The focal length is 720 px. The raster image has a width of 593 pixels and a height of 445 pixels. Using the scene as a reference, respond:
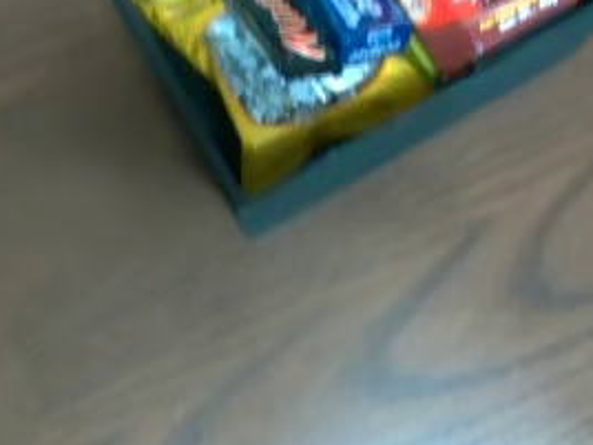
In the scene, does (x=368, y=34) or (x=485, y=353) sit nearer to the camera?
(x=368, y=34)

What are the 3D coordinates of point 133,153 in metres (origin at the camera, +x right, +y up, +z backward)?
(-0.087, 0.037, -0.388)

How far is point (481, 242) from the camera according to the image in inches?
14.84

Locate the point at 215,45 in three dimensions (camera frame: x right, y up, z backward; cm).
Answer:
(-4.0, 8.7, -35.5)

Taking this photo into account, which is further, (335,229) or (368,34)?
(335,229)

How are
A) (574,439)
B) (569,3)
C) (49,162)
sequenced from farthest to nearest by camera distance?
(49,162) > (574,439) > (569,3)

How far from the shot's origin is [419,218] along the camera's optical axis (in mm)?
379

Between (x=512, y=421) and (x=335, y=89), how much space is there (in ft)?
0.616

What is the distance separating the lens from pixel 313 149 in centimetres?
35.4

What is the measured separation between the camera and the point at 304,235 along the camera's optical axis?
1.241ft

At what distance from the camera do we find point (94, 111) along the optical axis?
0.392 meters

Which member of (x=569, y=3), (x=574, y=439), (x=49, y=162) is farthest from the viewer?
(x=49, y=162)

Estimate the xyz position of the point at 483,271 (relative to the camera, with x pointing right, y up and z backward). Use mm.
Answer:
(97, -25, -374)

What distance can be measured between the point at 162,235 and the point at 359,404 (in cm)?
13.4

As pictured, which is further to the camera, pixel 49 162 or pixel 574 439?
pixel 49 162

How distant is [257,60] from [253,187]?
0.061m

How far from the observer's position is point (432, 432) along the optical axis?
0.360 metres

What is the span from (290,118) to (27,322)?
172 millimetres

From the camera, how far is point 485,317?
0.370 metres

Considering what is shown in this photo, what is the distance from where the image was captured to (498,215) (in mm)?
379

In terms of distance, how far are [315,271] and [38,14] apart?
0.694ft

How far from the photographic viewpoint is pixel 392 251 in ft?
1.235

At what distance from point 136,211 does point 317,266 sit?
0.100 meters
